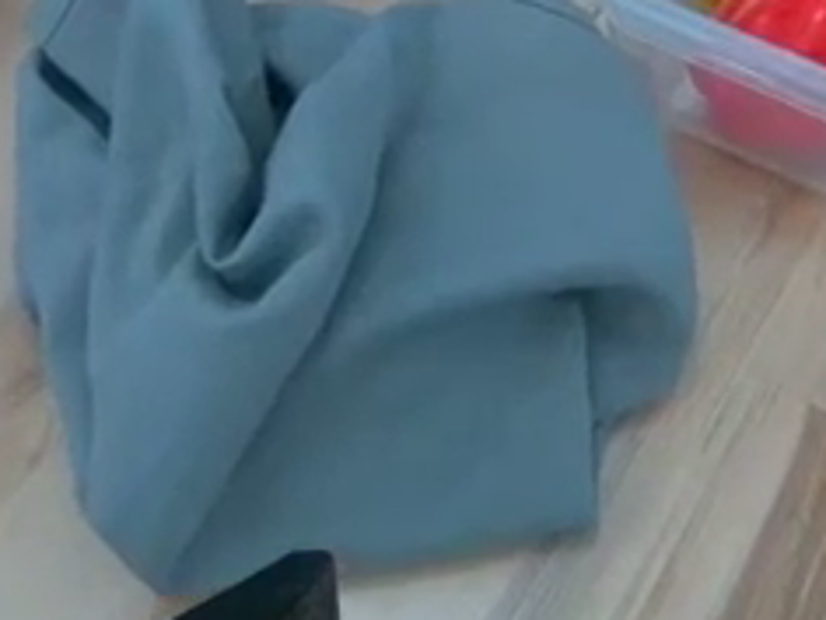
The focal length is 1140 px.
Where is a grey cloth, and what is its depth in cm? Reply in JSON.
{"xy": [351, 229], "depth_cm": 28.2}
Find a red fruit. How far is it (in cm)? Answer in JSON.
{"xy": [796, 5], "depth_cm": 33.6}
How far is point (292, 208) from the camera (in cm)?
27.4
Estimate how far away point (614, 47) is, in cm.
33.9
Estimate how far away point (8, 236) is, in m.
0.349
